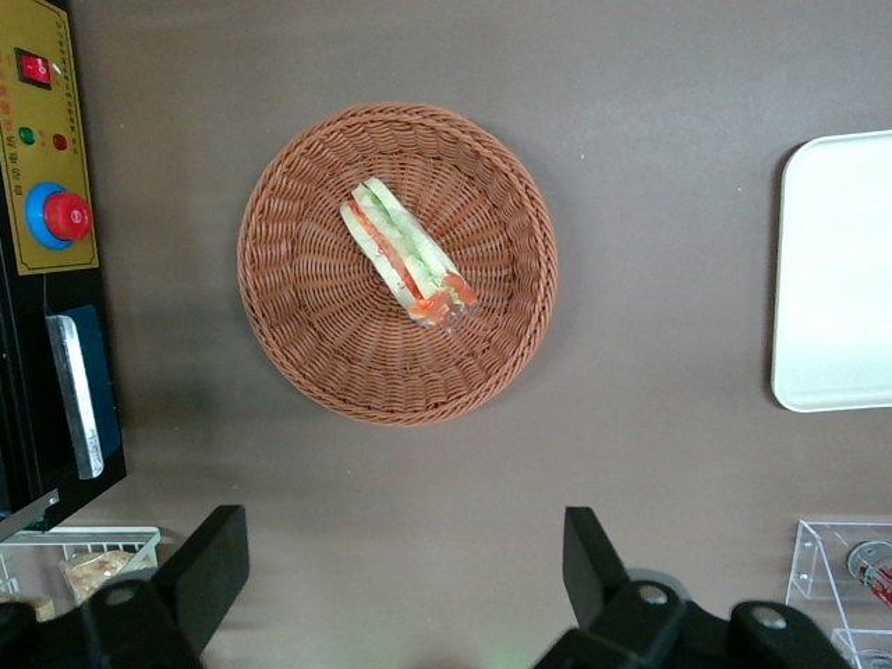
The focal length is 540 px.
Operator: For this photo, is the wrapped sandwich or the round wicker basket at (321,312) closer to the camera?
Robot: the wrapped sandwich
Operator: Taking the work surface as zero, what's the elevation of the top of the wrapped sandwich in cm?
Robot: around 12.7 cm
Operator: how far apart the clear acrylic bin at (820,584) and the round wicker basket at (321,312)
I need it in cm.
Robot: around 62.5 cm
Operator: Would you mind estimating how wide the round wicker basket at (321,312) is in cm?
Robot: around 28.8 cm
